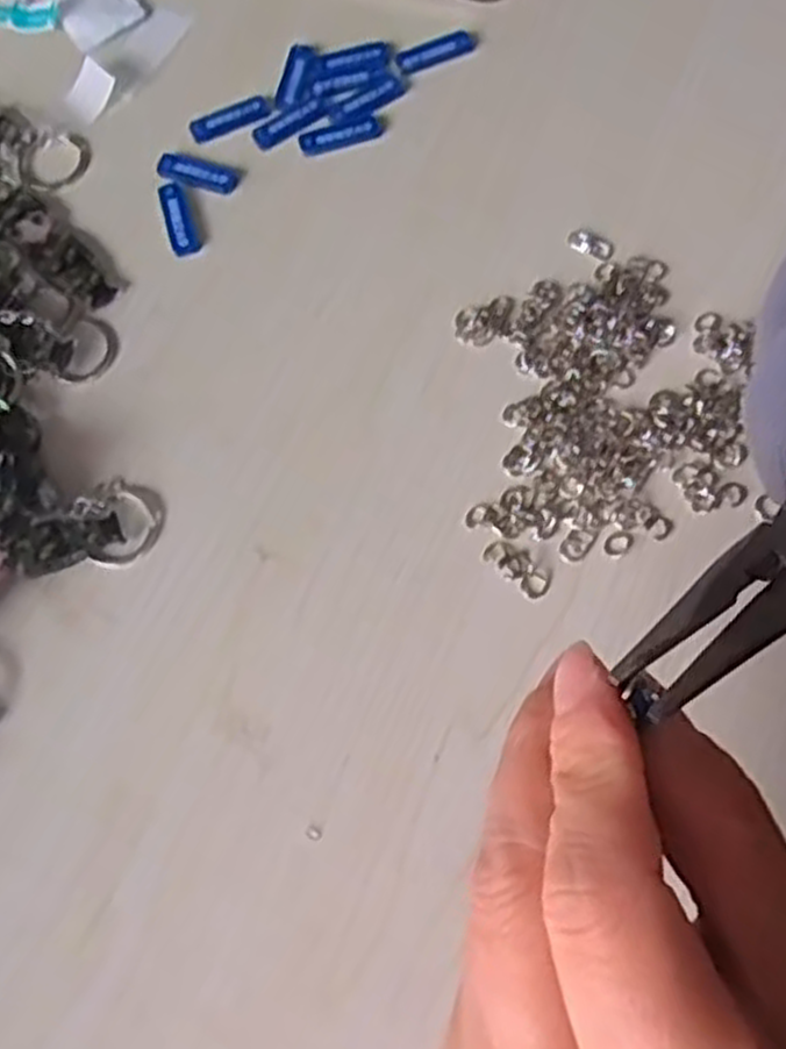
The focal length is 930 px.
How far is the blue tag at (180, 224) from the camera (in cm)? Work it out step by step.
Edges: (169, 181), (190, 257)
Real size: about 2.8 cm
Size in the image = sqrt((190 - 169)^2 + (257 - 181)^2) = 79 px
Depth = focal length * real size / size in the image = 930 * 2.8 / 79 = 33.0 cm
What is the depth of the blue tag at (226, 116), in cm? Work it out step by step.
Edges: (191, 135), (271, 101)
Real size: about 3.2 cm
Size in the image = sqrt((271 - 191)^2 + (135 - 101)^2) = 87 px
Depth = focal length * real size / size in the image = 930 * 3.2 / 87 = 34.2 cm
